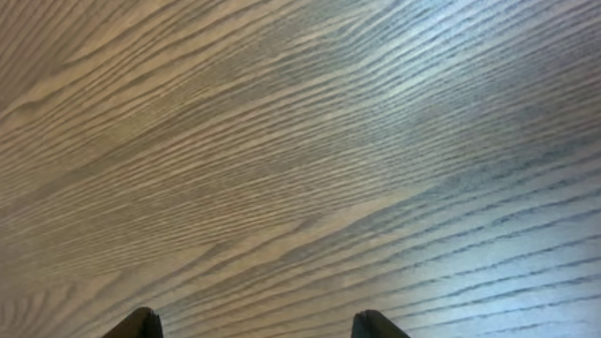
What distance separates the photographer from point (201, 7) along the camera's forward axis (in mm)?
251

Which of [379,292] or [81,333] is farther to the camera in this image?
[81,333]

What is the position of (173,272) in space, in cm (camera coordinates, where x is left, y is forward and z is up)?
(9.7, 32.2, -7.9)

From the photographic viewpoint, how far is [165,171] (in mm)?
297

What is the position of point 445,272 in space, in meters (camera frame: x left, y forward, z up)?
(-0.076, 0.241, -0.055)

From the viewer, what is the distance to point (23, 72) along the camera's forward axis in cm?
32.4

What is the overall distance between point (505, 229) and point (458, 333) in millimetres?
67

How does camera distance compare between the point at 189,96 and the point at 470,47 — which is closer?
the point at 470,47

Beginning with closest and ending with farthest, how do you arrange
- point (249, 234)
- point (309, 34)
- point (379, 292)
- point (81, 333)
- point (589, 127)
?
1. point (589, 127)
2. point (309, 34)
3. point (379, 292)
4. point (249, 234)
5. point (81, 333)

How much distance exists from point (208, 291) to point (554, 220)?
0.720 ft

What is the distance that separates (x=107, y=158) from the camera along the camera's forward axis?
31.5cm

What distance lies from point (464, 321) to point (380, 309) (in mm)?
45

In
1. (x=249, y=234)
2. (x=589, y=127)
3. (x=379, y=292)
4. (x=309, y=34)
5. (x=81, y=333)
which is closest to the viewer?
(x=589, y=127)

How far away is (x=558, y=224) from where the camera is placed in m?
0.214

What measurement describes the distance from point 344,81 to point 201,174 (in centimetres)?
11.4

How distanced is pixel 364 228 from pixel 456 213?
49 millimetres

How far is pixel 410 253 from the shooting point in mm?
246

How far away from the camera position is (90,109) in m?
0.308

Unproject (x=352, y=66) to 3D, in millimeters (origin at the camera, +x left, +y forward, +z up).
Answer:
(-26, 229, 53)

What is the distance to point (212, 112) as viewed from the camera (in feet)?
0.881

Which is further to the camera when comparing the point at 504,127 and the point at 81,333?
the point at 81,333

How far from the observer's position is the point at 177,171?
29.3cm

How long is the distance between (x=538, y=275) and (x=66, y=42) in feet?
1.069
